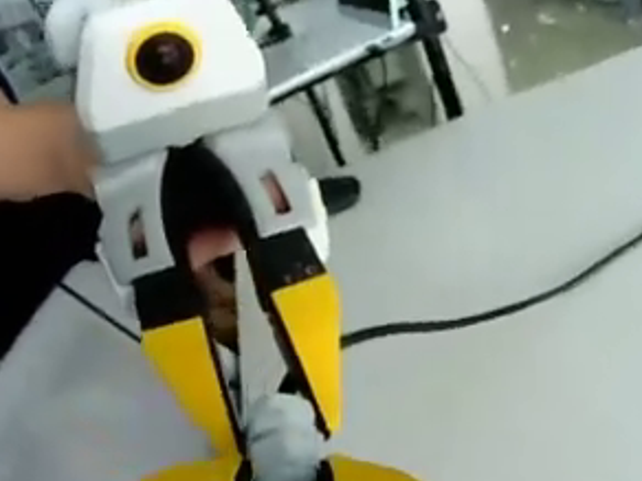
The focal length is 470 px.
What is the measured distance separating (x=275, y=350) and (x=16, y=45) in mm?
2659

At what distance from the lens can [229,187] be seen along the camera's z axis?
0.544ft

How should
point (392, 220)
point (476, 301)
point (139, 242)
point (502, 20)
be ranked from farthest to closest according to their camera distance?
point (502, 20) > point (392, 220) > point (476, 301) > point (139, 242)

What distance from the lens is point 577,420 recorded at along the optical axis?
246 millimetres

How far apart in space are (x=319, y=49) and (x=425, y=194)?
0.29 metres

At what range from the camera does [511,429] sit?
0.862 feet

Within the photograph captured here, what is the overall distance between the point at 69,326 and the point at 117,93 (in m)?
0.23

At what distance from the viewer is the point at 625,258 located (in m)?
0.33

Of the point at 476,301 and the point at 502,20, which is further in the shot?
the point at 502,20

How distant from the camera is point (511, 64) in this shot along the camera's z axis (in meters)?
2.60

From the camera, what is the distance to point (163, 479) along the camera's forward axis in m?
0.09

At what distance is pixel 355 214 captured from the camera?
537mm

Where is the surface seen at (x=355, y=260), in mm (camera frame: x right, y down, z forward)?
(35, 20, 469)

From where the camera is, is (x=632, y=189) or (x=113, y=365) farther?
(x=632, y=189)

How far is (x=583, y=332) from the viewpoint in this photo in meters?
0.29

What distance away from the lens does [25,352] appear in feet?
0.87

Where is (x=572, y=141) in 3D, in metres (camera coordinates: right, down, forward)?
(0.301, -0.114, 0.486)

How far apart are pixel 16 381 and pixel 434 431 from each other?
0.912 feet

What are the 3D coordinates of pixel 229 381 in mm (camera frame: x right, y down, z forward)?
(-78, 125, 392)

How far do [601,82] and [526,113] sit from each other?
0.15 m

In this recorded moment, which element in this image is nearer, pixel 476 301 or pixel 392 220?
pixel 476 301

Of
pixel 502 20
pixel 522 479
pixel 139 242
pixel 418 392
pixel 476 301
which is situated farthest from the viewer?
pixel 502 20

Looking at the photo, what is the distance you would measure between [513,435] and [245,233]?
218 millimetres
